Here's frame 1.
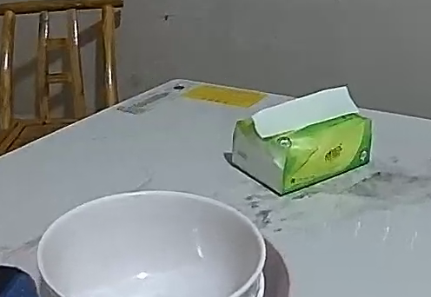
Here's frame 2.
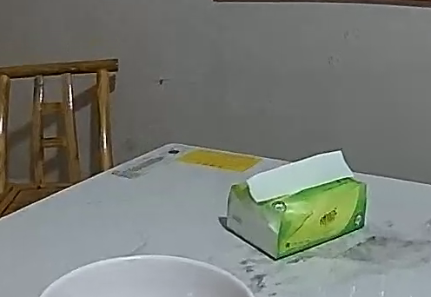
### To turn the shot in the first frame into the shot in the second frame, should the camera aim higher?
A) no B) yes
B

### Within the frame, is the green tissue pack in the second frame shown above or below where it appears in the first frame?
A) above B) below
B

